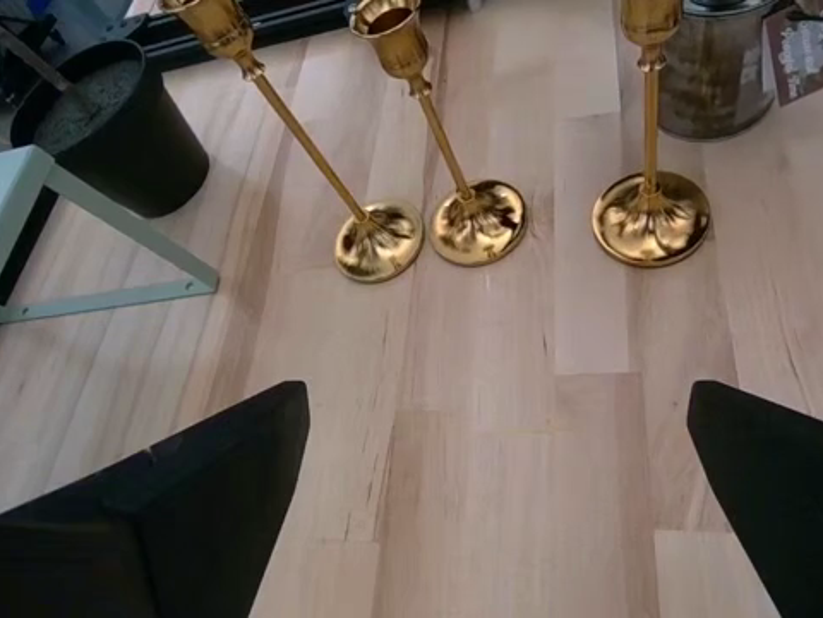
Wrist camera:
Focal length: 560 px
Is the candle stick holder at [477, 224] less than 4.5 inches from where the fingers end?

nope

